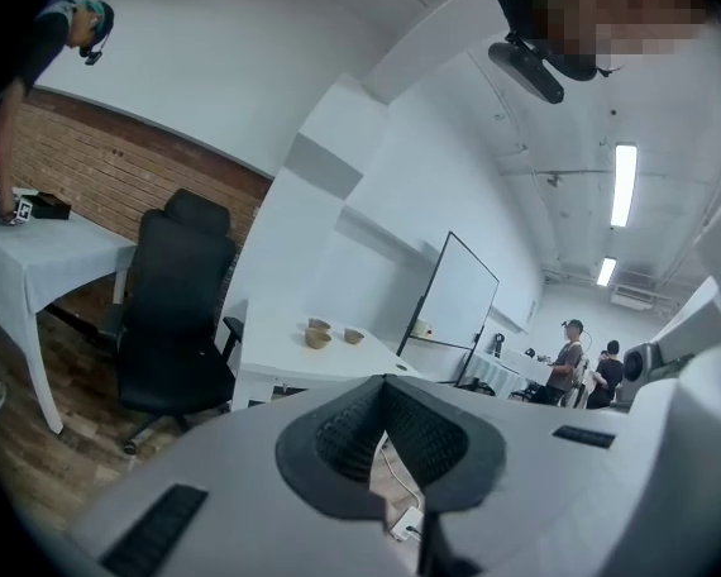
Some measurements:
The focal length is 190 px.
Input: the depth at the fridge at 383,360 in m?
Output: no fridge in this image
Input: Give a pixel on a whiteboard, and its distance along the optical axis in m.
Output: 459,296, 1.56 metres
